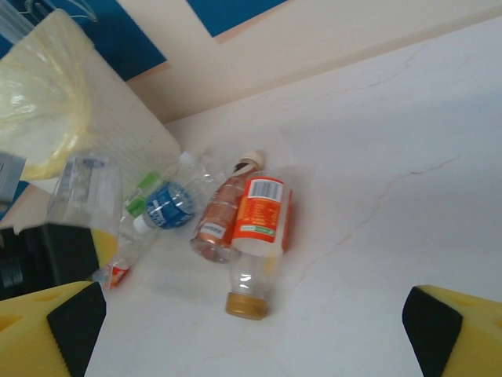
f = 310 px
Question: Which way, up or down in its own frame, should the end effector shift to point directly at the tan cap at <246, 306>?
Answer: Down.

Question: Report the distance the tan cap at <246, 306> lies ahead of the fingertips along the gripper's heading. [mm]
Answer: 144mm.

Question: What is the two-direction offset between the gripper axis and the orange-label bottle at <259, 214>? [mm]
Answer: 7mm to the right / 100mm down.

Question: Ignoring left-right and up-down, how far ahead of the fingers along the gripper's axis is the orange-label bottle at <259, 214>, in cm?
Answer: 21.4cm.

